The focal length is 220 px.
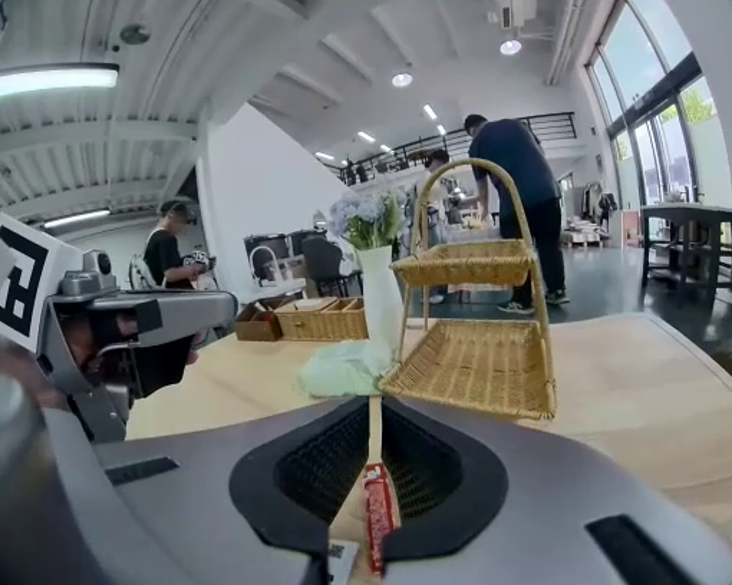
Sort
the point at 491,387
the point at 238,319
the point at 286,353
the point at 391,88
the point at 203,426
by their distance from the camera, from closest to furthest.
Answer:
the point at 491,387
the point at 203,426
the point at 286,353
the point at 238,319
the point at 391,88

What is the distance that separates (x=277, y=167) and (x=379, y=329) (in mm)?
3429

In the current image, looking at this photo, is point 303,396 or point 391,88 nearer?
point 303,396

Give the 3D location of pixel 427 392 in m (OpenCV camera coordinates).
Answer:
(0.092, 0.153, 0.307)

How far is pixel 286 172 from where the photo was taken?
3076 mm

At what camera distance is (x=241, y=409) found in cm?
36.3

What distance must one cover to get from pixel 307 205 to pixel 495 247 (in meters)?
3.691

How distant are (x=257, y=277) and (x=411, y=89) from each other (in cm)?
520.1

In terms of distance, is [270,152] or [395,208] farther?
[270,152]

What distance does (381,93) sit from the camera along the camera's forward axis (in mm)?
3932

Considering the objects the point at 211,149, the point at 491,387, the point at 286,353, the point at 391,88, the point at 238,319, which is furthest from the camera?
the point at 391,88

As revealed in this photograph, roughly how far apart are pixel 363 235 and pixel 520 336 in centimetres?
37.1

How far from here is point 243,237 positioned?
2.334 meters

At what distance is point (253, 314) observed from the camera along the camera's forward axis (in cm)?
75.4

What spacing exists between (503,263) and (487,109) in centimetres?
610.3

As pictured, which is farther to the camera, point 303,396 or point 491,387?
point 303,396

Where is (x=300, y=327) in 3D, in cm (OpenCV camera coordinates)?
(-19.5, 10.5, 63.3)

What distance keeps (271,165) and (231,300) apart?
11.400ft

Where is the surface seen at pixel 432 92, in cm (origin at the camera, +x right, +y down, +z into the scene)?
(146.5, -459.1, 376.8)

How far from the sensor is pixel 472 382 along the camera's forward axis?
0.995 feet

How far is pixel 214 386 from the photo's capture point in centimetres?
45.1

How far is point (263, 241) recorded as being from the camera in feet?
8.051

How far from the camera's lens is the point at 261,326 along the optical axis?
0.670 m
